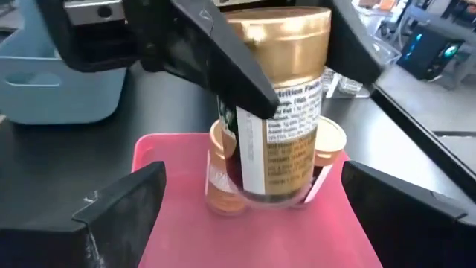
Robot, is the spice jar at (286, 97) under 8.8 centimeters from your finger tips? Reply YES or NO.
YES

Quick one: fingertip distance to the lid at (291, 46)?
0.054 meters in a straight line.

